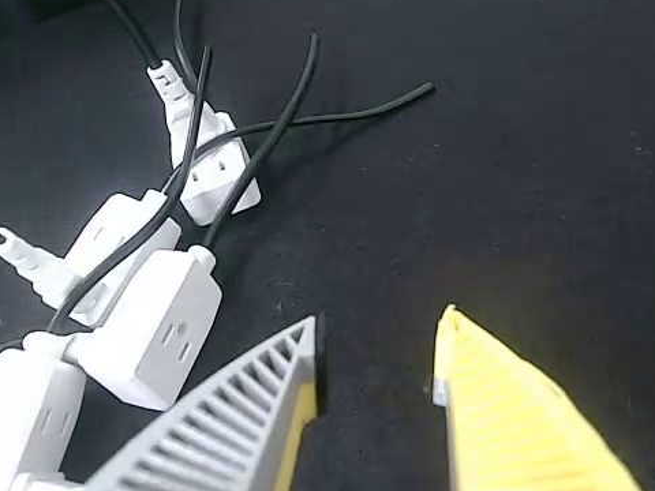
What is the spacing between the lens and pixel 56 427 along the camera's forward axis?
198 millimetres

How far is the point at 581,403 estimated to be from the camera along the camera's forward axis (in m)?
0.184

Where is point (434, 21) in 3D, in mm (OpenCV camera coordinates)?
(54, -113, 307)

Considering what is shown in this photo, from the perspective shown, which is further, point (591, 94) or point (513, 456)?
point (591, 94)

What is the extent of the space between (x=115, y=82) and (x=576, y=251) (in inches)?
9.80

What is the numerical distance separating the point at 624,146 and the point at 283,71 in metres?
0.162

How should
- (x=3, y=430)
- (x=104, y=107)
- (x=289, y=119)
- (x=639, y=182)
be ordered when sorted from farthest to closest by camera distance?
(x=104, y=107) > (x=289, y=119) > (x=639, y=182) > (x=3, y=430)

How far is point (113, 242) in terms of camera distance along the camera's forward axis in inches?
8.96

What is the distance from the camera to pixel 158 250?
0.221 m

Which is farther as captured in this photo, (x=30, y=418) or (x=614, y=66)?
(x=614, y=66)

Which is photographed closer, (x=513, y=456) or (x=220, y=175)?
(x=513, y=456)

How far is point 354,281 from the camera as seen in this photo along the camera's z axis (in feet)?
0.741

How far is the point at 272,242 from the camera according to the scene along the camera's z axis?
24.5 cm

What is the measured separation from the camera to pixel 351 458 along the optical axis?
189 mm

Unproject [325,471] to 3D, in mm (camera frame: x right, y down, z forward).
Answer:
(-1, 67, 189)

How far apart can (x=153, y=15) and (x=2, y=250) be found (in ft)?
0.726

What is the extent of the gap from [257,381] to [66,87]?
0.936 ft

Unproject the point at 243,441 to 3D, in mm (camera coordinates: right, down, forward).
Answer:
(-12, 28, 92)

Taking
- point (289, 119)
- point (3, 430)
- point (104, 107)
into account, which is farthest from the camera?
point (104, 107)

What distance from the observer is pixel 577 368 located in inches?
7.49

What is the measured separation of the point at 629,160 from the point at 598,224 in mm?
34

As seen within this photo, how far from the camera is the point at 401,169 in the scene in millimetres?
253

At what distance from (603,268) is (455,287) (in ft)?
0.165
